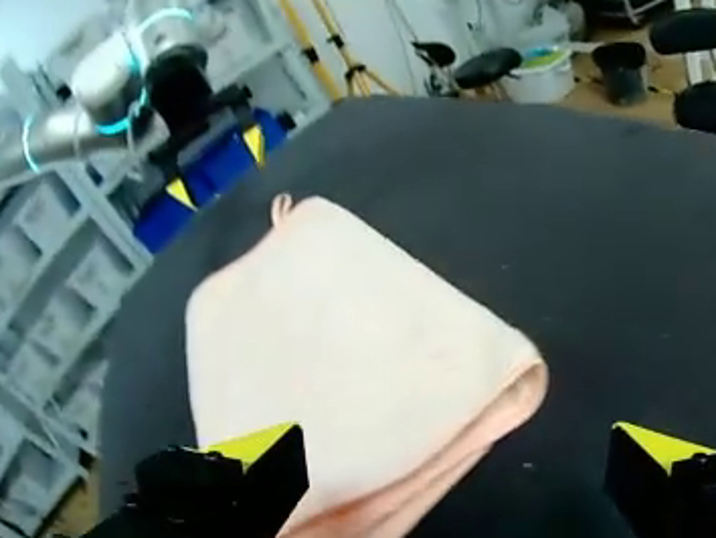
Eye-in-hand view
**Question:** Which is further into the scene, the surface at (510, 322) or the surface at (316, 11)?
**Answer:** The surface at (316, 11).

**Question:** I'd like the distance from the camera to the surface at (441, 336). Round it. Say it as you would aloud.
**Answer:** Ten inches.

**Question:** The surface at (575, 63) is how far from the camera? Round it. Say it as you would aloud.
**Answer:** Eighty-three inches.

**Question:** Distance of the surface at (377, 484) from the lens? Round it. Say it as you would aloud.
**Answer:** Eight inches.

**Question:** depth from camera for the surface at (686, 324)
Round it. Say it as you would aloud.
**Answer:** Seven inches.

